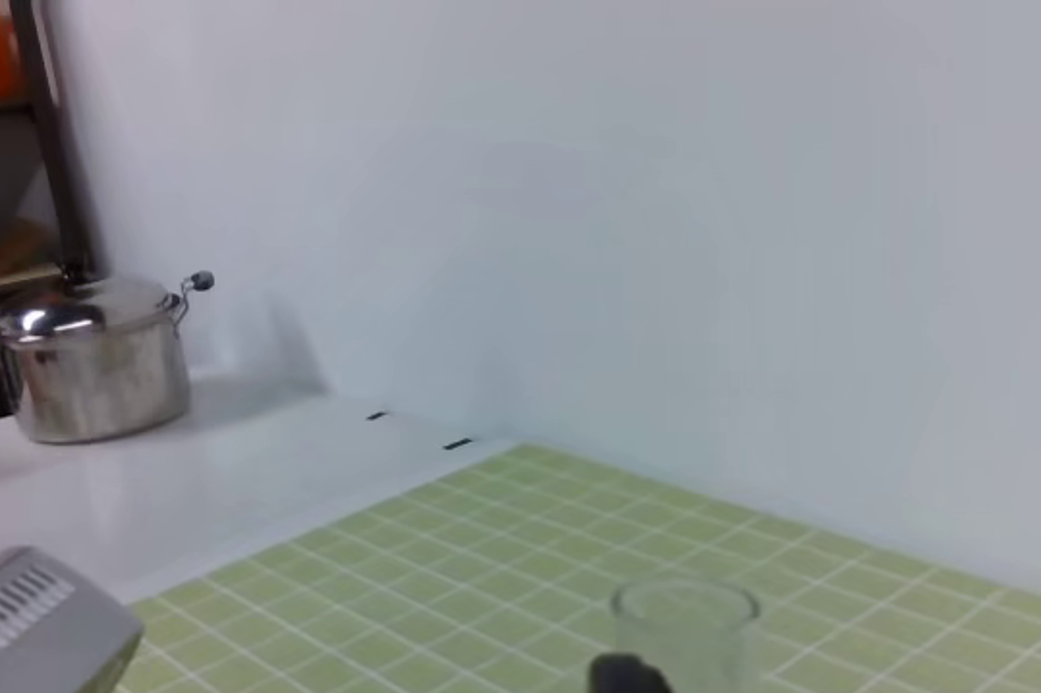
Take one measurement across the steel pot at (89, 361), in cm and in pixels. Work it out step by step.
Physical size ≈ 17.9 cm
Opposite edges: (87, 284), (100, 438)
Apparent size = √((100 − 87)² + (438 − 284)²) = 155 px
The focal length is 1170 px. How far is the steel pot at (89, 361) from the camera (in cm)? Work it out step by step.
Depth = focal length × physical size ÷ apparent size = 1170 × 17.9 ÷ 155 = 135.1 cm
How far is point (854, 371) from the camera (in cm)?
82.2
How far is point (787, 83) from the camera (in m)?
0.788
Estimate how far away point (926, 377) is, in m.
0.782
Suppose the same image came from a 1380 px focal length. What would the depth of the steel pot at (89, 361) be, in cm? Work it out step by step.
Depth = focal length × physical size ÷ apparent size = 1380 × 17.9 ÷ 155 = 159.4 cm
